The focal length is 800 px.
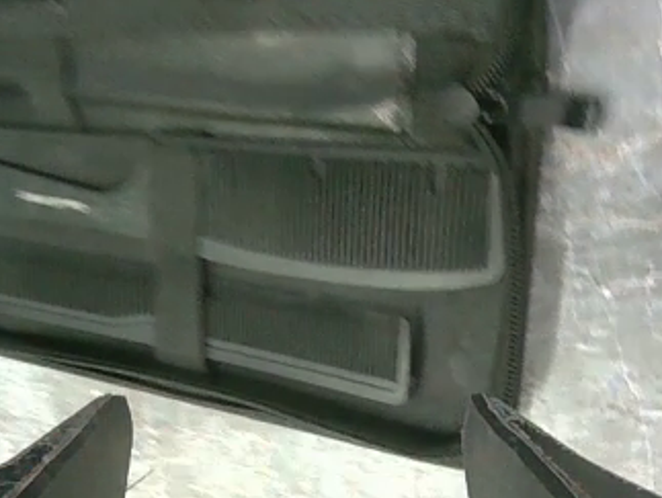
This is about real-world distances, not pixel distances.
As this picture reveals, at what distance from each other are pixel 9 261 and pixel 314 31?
0.495 feet

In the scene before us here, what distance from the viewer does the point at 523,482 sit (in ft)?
0.358

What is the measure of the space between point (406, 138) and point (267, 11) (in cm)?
5.0

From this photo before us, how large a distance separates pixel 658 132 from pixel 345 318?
0.096 meters

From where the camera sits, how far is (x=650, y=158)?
19.8 centimetres

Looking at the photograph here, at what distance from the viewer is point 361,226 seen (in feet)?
0.738

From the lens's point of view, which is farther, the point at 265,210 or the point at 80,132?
the point at 80,132

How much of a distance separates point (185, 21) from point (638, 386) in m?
0.159

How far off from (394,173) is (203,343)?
0.086 metres

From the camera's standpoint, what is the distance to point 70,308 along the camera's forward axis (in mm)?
282

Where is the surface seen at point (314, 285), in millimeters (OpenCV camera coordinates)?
(-5, 11, 235)

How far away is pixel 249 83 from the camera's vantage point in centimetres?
23.0

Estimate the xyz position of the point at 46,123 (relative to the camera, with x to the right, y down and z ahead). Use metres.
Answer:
(-0.097, -0.042, 0.272)

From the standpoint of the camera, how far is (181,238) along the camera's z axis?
0.253 meters

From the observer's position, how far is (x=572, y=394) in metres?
0.220

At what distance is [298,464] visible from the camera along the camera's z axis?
0.267 meters

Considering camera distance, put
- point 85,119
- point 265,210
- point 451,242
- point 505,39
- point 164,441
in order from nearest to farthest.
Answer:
1. point 505,39
2. point 451,242
3. point 265,210
4. point 85,119
5. point 164,441

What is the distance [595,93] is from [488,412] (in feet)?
0.335

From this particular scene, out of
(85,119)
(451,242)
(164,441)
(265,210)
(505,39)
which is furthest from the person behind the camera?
(164,441)

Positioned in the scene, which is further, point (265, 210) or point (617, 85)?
point (265, 210)

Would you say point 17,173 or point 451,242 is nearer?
point 451,242

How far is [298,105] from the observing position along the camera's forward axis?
0.226m

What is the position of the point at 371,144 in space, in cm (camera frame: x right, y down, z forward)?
(1.1, -2.8, 21.9)
